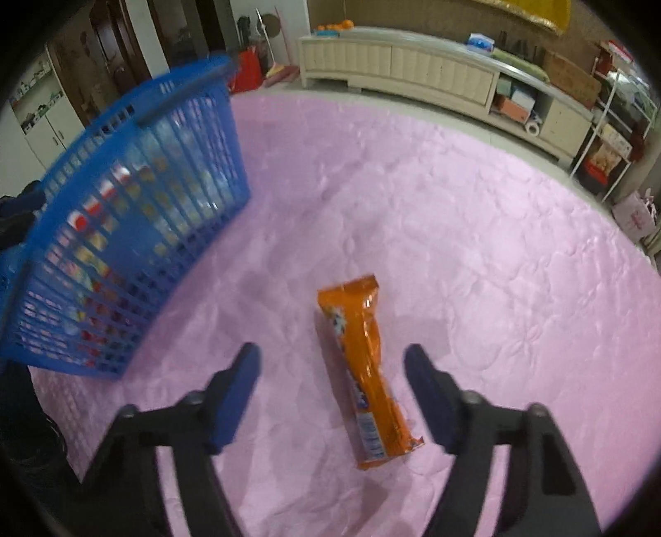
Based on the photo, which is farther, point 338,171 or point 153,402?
point 338,171

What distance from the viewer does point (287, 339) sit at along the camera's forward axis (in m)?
0.147

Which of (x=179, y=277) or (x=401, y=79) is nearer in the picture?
(x=179, y=277)

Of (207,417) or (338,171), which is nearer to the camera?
(207,417)

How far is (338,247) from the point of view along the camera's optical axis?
174mm

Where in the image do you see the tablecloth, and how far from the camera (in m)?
(455, 248), 0.169 m

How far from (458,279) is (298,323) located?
11.1 centimetres

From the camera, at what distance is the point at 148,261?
0.402 ft

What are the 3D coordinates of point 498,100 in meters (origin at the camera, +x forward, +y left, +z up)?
(0.812, -0.841, 0.910)

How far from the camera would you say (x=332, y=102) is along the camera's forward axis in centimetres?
28.1

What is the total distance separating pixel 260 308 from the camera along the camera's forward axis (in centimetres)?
15.6

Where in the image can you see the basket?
[124, 231]

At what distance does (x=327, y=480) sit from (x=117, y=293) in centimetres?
16.2

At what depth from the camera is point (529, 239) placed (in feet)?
0.553

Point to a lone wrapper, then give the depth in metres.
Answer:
(368, 372), 0.113 metres

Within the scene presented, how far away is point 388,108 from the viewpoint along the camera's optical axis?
40.19 inches

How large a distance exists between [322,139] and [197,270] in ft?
0.586

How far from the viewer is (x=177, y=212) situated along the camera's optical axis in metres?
0.127

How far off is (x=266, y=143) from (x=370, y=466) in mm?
296

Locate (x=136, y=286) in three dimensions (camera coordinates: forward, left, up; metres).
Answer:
(0.120, 0.119, -0.003)
